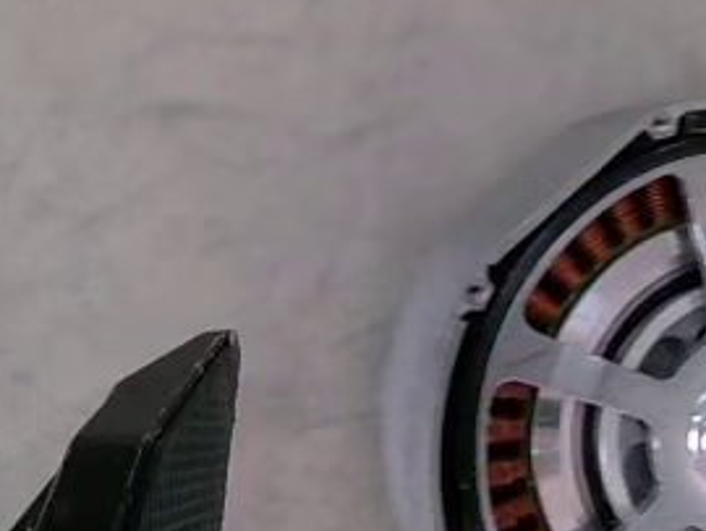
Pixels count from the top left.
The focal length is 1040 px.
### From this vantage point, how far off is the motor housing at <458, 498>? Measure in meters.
0.146 m

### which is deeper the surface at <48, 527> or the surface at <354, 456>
the surface at <354, 456>

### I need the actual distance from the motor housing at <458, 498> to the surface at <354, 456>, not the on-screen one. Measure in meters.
0.019 m

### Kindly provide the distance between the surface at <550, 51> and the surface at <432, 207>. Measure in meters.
0.031 m

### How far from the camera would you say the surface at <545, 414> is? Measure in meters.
0.145 m

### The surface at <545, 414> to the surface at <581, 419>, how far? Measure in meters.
0.005 m

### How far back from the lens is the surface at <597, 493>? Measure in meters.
0.146 m

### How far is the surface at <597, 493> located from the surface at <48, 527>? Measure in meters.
0.091 m

